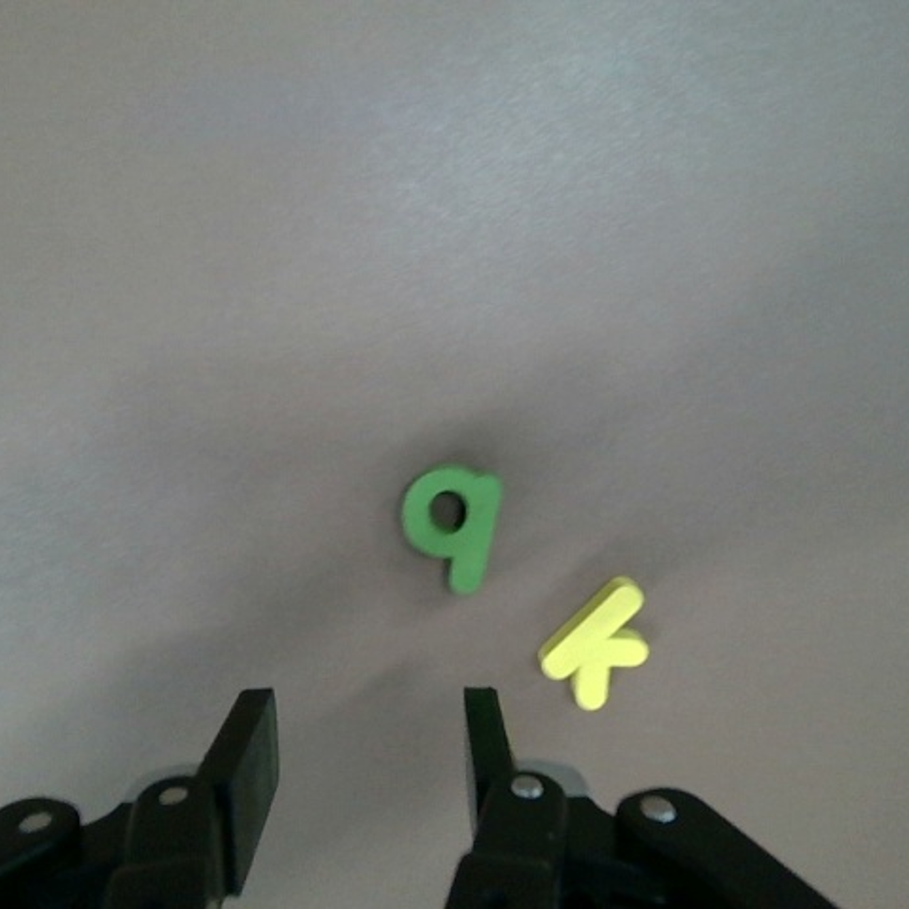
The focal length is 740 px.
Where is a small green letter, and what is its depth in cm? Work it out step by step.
Location: (461, 544)
Endpoints: (402, 518), (491, 537)
Span in pixels = √((491 − 402)² + (537 − 518)²) = 91 px
True span ≈ 2.4 cm
Depth = focal length × true span ÷ span in pixels = 740 × 2.4 ÷ 91 = 19.5 cm
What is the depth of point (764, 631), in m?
0.208
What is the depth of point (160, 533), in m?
0.200
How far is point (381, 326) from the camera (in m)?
0.190
